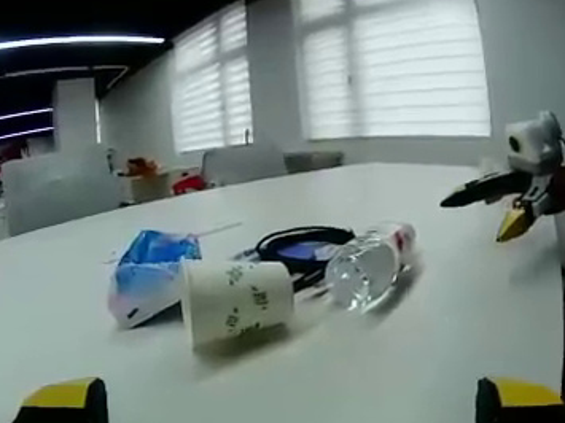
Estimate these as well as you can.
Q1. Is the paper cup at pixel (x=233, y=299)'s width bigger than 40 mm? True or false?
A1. True.

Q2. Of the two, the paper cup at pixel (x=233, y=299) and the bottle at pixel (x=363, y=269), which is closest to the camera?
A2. The paper cup is nearer the lens.

